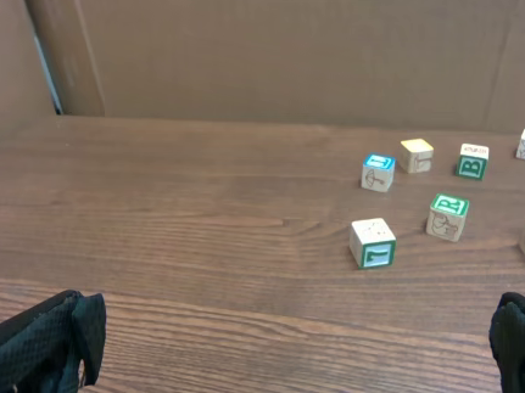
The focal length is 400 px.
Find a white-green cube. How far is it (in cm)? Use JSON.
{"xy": [373, 241], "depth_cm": 33.2}
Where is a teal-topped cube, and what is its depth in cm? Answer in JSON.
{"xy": [473, 155], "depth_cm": 45.9}
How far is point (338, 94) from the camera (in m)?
0.625
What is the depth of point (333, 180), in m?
0.477
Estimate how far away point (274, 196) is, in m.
0.452
